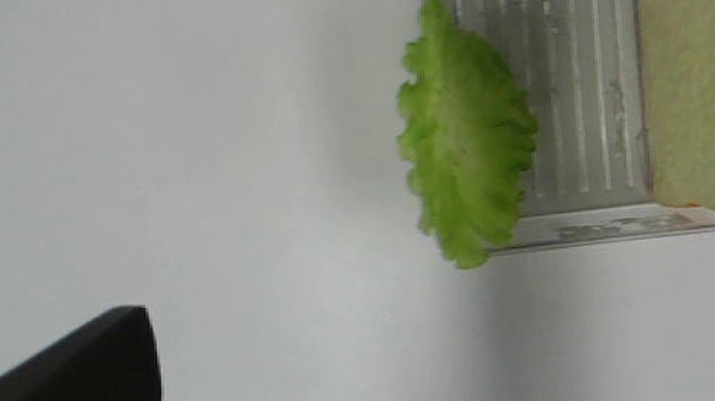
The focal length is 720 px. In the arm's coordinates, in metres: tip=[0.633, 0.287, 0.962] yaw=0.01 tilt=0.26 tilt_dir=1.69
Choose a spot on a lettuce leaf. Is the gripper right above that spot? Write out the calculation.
Lettuce leaf: at (467, 141)
Spot straight below the gripper: (449, 200)
Error right in the image ≈ 0.007 m
Error up in the image ≈ 0.021 m
Image right, in the arm's axes = (cos(yaw), sin(yaw)) = (cos(0.01), sin(0.01)) = (1.000, 0.010)
Image up, in the arm's axes = (-sin(yaw), cos(yaw)) = (-0.010, 1.000)
Move = error right · image right + error up · image up = 0.007 · (1.000, 0.010) + 0.021 · (-0.010, 1.000) = (0.007, 0.021) m
Target = tip + move = (0.633, 0.287) + (0.007, 0.021) = (0.640, 0.308) m
Length of the move = √(0.007² + 0.021²) = 0.022 m
Lined up (within 0.02 m)? 0.022 ≥ 0.02, so no
